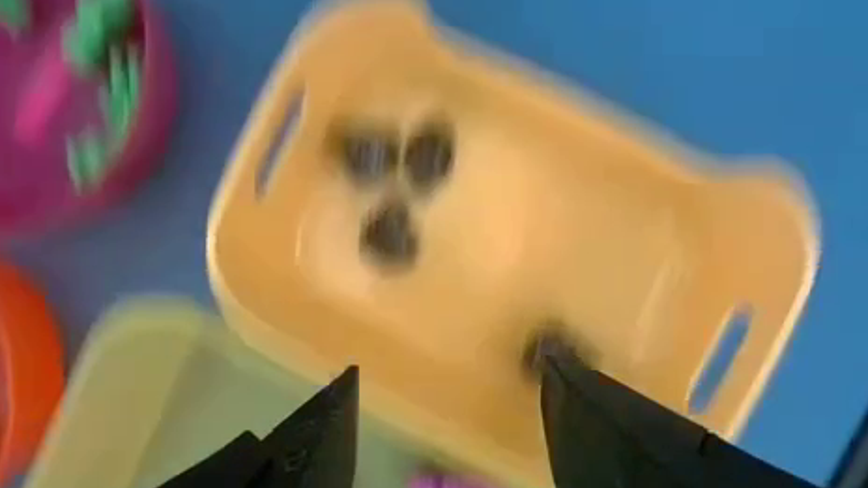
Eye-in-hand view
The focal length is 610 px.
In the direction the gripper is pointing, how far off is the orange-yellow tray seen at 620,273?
Something like 10.9 centimetres.
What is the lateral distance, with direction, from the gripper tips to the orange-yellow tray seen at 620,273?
Just about 7.6 centimetres to the right.
